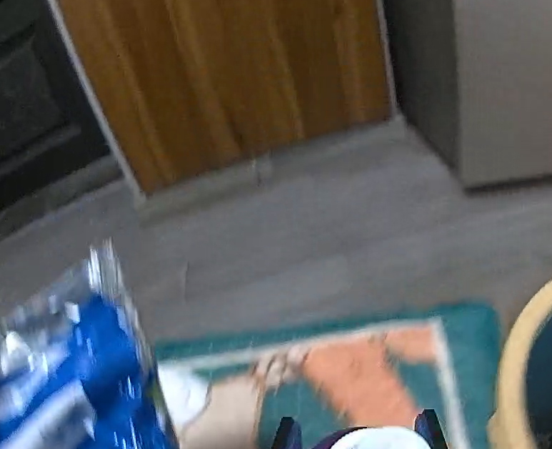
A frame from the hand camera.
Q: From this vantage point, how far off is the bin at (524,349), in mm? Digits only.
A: 244
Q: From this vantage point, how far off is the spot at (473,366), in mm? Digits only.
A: 272
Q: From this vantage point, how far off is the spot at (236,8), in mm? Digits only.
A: 773
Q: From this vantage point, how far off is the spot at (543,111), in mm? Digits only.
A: 674
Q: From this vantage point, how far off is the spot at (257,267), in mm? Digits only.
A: 804
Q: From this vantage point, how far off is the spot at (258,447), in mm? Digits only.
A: 283
